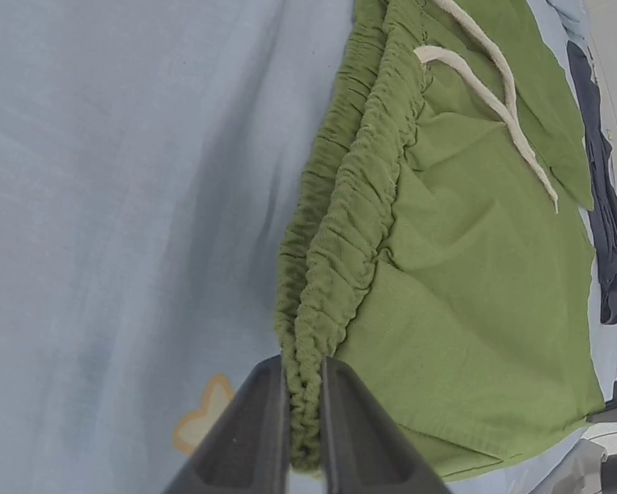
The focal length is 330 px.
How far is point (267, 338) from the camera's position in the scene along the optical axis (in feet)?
0.356

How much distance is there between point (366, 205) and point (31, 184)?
100 mm

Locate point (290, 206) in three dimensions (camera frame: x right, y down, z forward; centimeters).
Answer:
(-0.6, -1.4, 11.5)

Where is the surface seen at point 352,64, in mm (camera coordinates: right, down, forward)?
(19, -78, 126)

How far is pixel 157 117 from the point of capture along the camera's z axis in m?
0.087

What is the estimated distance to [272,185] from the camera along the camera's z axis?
0.363 ft

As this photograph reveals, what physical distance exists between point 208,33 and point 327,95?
54mm

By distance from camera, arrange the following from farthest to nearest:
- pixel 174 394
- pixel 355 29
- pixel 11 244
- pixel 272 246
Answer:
1. pixel 355 29
2. pixel 272 246
3. pixel 174 394
4. pixel 11 244

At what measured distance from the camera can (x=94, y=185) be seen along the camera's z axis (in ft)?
0.254

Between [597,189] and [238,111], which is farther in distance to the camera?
[597,189]

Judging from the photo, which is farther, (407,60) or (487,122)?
(487,122)

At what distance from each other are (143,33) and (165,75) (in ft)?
0.054

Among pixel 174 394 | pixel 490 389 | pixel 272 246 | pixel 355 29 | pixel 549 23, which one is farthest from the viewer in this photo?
pixel 549 23

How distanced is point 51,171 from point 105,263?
29 millimetres

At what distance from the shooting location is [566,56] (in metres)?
0.503

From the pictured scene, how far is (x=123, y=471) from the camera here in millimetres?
77

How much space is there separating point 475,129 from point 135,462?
0.195 meters

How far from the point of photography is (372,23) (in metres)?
0.132

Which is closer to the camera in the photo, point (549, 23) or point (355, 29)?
point (355, 29)

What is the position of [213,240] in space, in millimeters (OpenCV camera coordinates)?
(-29, -2, 98)

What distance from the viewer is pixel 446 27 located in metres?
0.151

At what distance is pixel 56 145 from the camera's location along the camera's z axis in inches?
2.80

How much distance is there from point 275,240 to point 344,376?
0.049 metres
